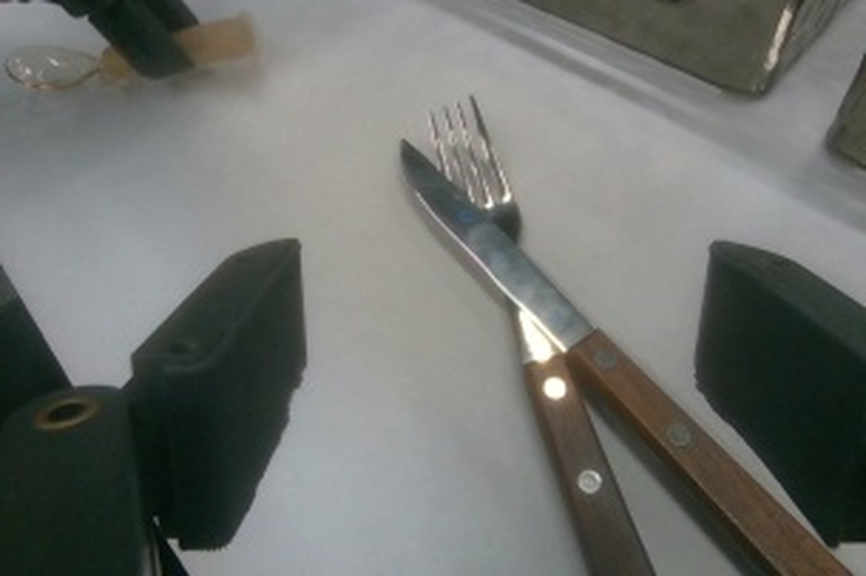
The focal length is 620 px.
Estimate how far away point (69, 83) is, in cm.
30.6
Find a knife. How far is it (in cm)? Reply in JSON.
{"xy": [770, 534], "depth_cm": 14.6}
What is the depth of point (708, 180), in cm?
22.2
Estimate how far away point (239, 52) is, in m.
0.278
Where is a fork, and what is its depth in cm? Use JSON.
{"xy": [563, 407], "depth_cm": 17.3}
